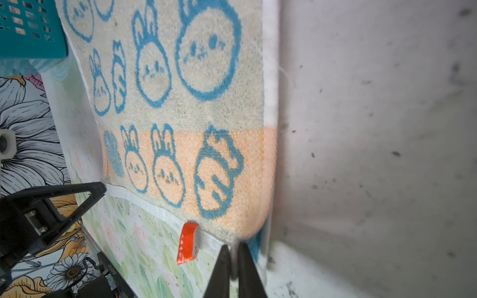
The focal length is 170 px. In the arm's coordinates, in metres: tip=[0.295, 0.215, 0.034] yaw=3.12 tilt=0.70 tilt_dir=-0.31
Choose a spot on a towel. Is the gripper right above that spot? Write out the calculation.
Towel: pixel (181, 80)
Where the gripper would land: (232, 253)
Error right in the picture ~ -0.049 m
Error up in the picture ~ 0.090 m
Picture right, in the arm's axes = (cos(yaw), sin(yaw)) = (cos(3.12), sin(3.12)) = (-1.000, 0.022)
Picture up, in the arm's axes = (-sin(yaw), cos(yaw)) = (-0.022, -1.000)
Move = error right * picture right + error up * picture up = -0.049 * (-1.000, 0.022) + 0.090 * (-0.022, -1.000) = (0.047, -0.091) m
Goal = tip + move = (0.295, 0.215) + (0.047, -0.091) = (0.342, 0.124) m
Length of the move = sqrt(0.047**2 + (-0.091)**2) = 0.102 m
Lined up (within 0.02 m)? 0.102 >= 0.02, so no
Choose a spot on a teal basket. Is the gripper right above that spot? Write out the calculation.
Teal basket: pixel (33, 48)
Where the gripper would land: (232, 253)
Error right in the picture ~ -0.325 m
Error up in the picture ~ 0.147 m
Picture right, in the arm's axes = (cos(yaw), sin(yaw)) = (cos(3.12), sin(3.12)) = (-1.000, 0.022)
Picture up, in the arm's axes = (-sin(yaw), cos(yaw)) = (-0.022, -1.000)
Move = error right * picture right + error up * picture up = -0.325 * (-1.000, 0.022) + 0.147 * (-0.022, -1.000) = (0.322, -0.154) m
Goal = tip + move = (0.295, 0.215) + (0.322, -0.154) = (0.617, 0.061) m
Length of the move = sqrt(0.322**2 + (-0.154)**2) = 0.357 m
Lined up (within 0.02 m)? 0.357 >= 0.02, so no
